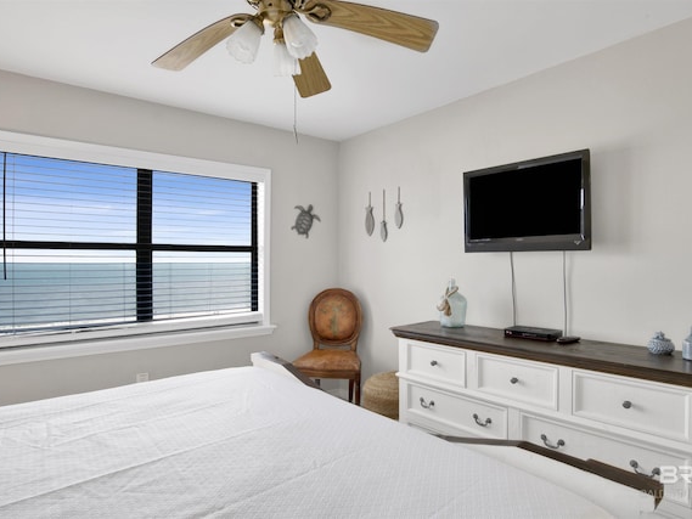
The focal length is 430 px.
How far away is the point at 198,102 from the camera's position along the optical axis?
10.3 feet

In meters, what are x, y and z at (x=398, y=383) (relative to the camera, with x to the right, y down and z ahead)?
(0.37, 0.88, 3.06)

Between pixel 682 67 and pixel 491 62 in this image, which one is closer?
pixel 682 67

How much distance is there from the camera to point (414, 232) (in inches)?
135

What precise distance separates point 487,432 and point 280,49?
7.08 feet

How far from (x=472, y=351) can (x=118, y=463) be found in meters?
1.79

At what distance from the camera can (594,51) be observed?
7.76 feet

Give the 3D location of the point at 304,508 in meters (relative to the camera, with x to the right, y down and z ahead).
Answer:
(-0.10, 0.61, 1.05)

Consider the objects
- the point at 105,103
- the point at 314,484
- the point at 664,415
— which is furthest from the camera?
the point at 105,103

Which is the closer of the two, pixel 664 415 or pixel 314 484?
pixel 314 484

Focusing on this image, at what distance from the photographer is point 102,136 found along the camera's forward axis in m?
2.94

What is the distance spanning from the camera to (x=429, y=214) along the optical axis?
3292 millimetres

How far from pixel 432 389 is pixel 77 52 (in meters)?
2.81

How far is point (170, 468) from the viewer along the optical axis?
1251mm

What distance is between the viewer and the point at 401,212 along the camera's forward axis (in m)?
3.53

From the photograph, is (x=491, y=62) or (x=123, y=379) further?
(x=123, y=379)

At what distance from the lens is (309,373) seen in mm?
3354

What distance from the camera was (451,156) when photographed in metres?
3.13

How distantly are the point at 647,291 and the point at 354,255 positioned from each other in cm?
235

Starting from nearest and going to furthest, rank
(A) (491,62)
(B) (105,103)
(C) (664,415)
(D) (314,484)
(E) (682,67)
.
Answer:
(D) (314,484) < (C) (664,415) < (E) (682,67) < (A) (491,62) < (B) (105,103)

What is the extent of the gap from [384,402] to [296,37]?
2.35 metres

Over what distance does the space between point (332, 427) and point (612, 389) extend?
1280 millimetres

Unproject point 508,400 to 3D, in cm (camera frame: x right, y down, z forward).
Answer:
(86, 74, 225)
